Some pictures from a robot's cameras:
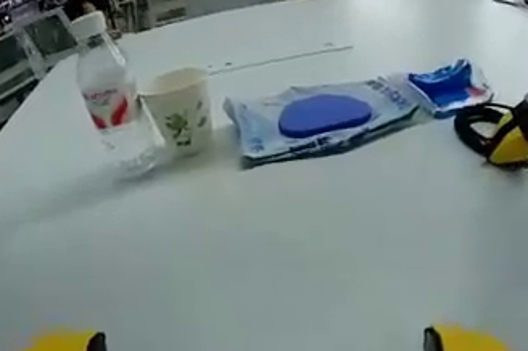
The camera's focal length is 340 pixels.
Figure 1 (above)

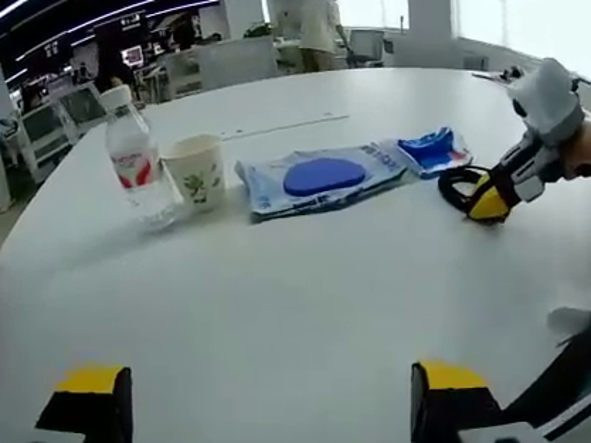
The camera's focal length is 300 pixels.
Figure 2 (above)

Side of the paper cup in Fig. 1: left.
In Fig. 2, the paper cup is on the left.
